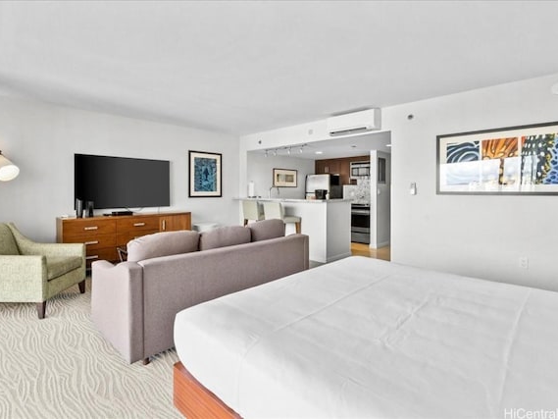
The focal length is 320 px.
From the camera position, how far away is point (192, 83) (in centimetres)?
352

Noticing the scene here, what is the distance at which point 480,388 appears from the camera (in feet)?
3.18

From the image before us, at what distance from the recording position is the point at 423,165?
424 centimetres

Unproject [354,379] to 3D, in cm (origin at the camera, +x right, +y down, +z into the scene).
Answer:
(24, 54, 101)

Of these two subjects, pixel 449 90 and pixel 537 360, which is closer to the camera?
pixel 537 360

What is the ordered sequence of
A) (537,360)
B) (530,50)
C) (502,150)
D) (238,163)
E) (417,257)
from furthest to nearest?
(238,163)
(417,257)
(502,150)
(530,50)
(537,360)

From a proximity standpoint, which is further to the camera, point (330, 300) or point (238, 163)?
point (238, 163)

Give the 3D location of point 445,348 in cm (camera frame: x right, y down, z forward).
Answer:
(62, 52, 120)

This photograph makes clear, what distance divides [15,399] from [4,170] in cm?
290

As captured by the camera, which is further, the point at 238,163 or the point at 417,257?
the point at 238,163

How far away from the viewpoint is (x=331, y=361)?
3.64 ft

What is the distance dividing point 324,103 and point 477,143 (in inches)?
75.3

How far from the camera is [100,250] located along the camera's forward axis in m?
4.39

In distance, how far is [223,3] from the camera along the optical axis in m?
2.04

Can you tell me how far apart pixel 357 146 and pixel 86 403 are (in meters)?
5.79

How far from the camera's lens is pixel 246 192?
22.5 ft

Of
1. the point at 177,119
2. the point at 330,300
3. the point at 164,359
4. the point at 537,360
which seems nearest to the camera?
the point at 537,360

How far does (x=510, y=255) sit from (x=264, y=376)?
369cm

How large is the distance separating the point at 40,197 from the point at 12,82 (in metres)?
1.53

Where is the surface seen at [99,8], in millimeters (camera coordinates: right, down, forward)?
(-1187, -1328, 2058)

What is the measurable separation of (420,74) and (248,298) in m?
2.92

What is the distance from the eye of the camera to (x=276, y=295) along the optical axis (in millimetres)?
1765

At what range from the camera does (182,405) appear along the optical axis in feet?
4.75
